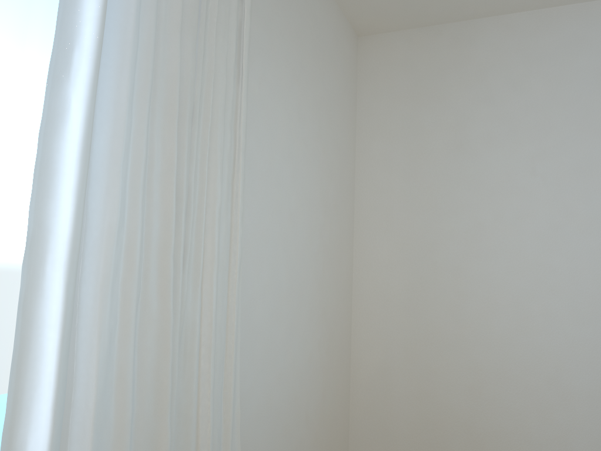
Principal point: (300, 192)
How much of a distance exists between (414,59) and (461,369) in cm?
170

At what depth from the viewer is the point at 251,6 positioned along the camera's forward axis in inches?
67.7

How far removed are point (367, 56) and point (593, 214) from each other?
149cm

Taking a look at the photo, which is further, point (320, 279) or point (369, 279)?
point (369, 279)

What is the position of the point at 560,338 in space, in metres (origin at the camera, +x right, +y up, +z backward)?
(1.23, -0.69, -2.45)

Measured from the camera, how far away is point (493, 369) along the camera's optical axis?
8.32 ft

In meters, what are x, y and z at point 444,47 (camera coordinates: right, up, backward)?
(0.81, 0.82, -2.93)

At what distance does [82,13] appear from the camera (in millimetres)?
1077

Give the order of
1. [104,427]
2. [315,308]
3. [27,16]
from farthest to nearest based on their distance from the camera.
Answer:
[315,308] > [27,16] > [104,427]

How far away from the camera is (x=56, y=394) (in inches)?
36.5

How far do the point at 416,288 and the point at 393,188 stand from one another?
556 mm

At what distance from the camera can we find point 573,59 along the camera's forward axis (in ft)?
8.69

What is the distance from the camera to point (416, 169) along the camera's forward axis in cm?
286

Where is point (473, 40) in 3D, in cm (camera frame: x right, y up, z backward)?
(96, 84, -287)

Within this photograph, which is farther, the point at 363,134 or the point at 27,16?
the point at 363,134

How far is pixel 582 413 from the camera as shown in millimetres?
2362

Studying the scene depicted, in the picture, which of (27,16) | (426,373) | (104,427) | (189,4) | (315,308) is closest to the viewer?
(104,427)

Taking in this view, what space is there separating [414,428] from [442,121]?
1.61 metres

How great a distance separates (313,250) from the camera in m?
2.35

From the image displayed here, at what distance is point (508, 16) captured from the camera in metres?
2.82

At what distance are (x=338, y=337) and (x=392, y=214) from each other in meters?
0.73

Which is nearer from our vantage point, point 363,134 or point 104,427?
point 104,427

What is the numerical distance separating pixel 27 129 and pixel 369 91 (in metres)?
2.23
